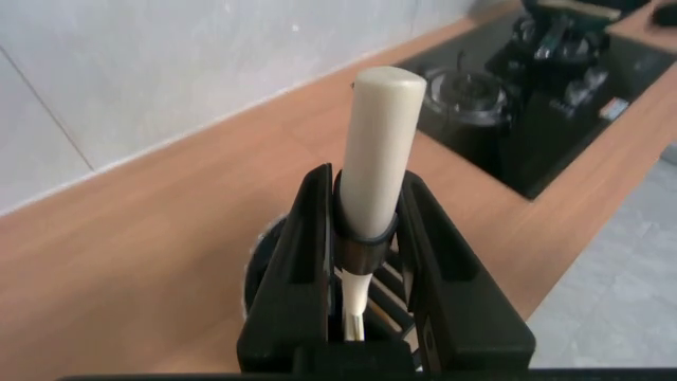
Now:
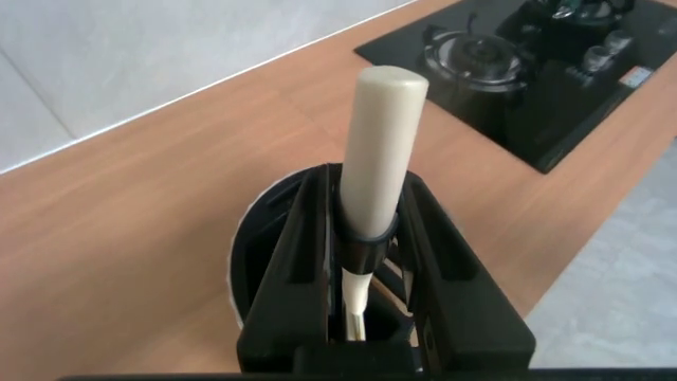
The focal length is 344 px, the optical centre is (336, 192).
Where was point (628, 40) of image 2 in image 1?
[605, 76]
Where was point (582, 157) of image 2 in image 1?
[566, 183]
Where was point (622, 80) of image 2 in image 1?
[601, 113]
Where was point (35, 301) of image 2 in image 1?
[55, 323]
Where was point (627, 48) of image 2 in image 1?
[605, 83]
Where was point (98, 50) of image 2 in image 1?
[119, 90]
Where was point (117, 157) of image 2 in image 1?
[132, 187]
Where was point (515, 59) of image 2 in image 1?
[502, 94]
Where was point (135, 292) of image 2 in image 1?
[149, 314]
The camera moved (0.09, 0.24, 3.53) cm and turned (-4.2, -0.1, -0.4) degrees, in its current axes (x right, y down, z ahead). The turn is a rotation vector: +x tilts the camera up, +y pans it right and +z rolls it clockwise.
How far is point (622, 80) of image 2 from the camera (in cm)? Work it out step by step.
In image 1: (601, 113)
Lens distortion: small
With the camera's turn undone = (601, 113) rotated by (4.2, 0.1, 0.4) degrees = (608, 88)
Shift in x = 608 - 622 = -14 px
Pixels from centre = 608 - 336 = 272 px
Depth = (focal length × move right - pixels from centre × move ahead) / shift = (344 × 0.09 - 272 × 3.53) / (-14) = (30.96 - 960.16) / (-14) = -929.2 / (-14) = 66.4 cm
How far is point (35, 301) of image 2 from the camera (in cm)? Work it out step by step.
In image 1: (55, 323)
Lens distortion: too large to triangulate
Depth ≈ 36.3 cm
